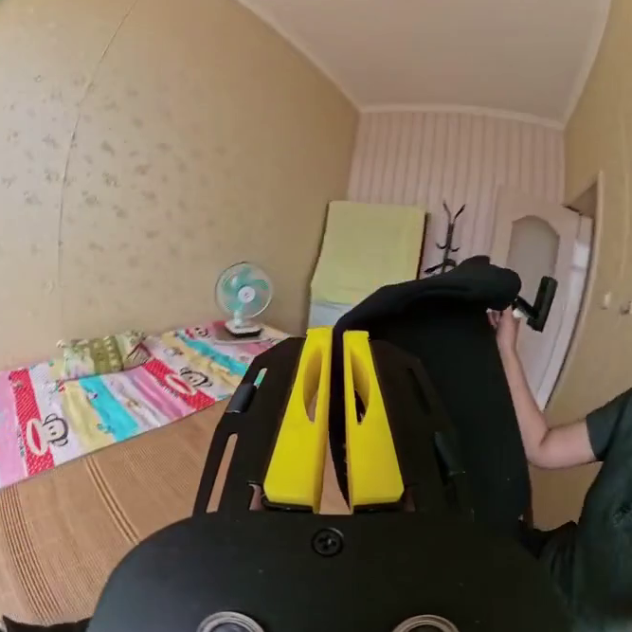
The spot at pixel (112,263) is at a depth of 1.31 m.
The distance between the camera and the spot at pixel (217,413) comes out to 1.05 m.
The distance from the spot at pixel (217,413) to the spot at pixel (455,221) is 2.60 m.
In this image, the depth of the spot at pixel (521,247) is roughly 2.02 m.
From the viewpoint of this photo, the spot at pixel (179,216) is 1.59 m away.
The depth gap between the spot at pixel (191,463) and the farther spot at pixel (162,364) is 0.58 m.
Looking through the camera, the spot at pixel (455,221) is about 2.34 m away.
